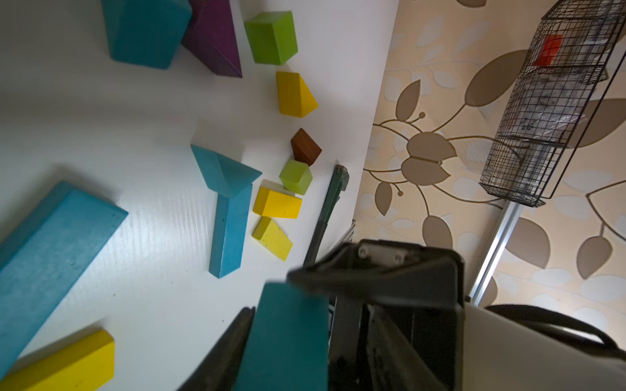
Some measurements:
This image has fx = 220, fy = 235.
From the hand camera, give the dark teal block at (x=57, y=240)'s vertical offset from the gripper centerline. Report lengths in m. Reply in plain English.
According to the wrist camera, the dark teal block at (x=57, y=240) sits relative to the claw's center line at 0.022 metres up.
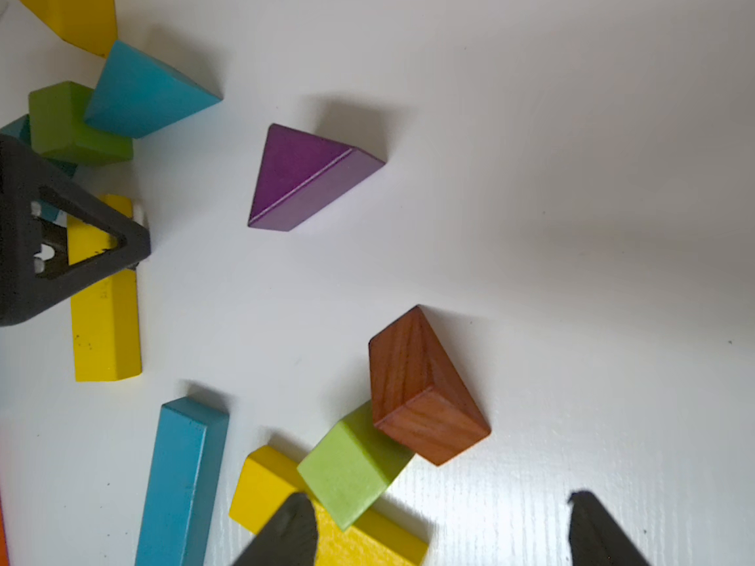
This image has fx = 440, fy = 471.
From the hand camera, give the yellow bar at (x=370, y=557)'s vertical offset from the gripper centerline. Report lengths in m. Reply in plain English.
According to the wrist camera, the yellow bar at (x=370, y=557) sits relative to the claw's center line at 0.094 metres down.
